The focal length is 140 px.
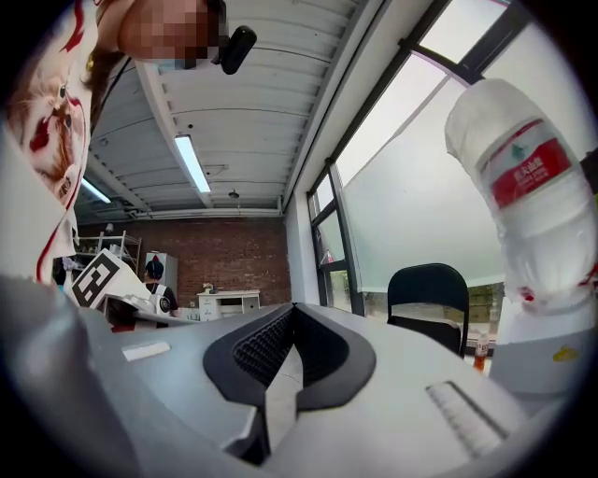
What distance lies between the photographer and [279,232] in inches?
132.94

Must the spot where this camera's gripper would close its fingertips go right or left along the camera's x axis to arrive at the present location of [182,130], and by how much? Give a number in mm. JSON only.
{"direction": "left", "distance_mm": 1450}

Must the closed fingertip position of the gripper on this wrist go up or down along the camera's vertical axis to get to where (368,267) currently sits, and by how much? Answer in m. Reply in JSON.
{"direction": "down", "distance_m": 0.264}

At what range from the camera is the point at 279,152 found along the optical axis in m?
1.981

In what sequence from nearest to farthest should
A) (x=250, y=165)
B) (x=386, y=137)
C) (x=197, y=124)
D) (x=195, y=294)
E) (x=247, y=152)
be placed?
(x=386, y=137) < (x=197, y=124) < (x=247, y=152) < (x=250, y=165) < (x=195, y=294)

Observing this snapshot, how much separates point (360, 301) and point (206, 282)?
2972mm

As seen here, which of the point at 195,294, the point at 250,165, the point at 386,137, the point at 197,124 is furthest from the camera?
the point at 195,294

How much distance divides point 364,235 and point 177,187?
3.342m

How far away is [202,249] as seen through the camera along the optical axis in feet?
9.350

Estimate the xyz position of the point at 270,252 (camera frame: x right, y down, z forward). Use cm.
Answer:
(-60.6, 37.8, 321.0)

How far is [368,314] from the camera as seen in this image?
4.246 feet

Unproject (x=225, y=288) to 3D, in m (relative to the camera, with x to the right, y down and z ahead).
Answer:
(-1.536, 1.123, 2.772)

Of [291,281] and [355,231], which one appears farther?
[291,281]

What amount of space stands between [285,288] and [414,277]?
9.374ft

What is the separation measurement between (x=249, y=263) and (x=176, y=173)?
2.316 m

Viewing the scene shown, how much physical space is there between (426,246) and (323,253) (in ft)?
5.244

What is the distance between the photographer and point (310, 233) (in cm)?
245.5

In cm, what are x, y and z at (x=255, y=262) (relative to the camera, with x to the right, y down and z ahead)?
(-92.5, 59.9, 307.4)

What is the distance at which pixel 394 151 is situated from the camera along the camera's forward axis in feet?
2.957

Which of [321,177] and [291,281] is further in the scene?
[291,281]

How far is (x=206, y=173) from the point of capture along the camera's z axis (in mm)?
2116

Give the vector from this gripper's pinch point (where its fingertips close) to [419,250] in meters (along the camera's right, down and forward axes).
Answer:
(0.858, 0.048, 0.697)

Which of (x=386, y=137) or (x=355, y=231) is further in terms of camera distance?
(x=355, y=231)

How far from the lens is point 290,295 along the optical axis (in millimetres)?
3081

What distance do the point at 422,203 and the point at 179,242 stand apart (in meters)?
4.107

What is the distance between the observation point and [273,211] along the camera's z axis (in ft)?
10.449

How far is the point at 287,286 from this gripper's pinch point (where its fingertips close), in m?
3.209
